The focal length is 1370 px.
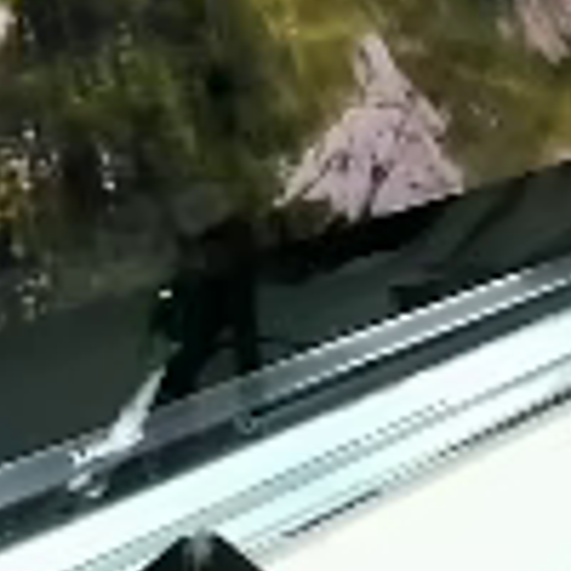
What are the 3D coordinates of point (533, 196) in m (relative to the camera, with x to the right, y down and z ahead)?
(0.103, -0.036, 0.587)

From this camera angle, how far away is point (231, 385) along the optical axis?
473 mm

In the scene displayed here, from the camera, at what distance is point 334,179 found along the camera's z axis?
19.60 inches

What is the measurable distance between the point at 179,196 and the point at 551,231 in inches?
8.16

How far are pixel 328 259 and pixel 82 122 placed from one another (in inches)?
4.71

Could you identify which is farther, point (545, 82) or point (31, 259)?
point (545, 82)

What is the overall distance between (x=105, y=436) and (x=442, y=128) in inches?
7.47

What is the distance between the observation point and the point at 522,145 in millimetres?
572

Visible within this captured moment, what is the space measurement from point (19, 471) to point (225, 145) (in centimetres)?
13.1

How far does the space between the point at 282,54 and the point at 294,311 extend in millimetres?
90

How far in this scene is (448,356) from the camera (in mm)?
554

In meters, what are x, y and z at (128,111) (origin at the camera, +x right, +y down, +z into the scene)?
(-0.050, -0.055, 0.436)

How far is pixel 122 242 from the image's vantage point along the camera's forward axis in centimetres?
43.5

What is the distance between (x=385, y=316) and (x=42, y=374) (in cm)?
15.7

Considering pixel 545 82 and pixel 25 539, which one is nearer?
pixel 25 539

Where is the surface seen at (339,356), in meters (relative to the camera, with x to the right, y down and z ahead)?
(0.020, 0.027, 0.511)

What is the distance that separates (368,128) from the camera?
0.510 m

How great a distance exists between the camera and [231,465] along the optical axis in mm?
473

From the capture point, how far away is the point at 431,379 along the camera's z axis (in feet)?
1.793

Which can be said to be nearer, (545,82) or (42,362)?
(42,362)

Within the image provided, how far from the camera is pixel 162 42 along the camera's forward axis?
1.460 ft
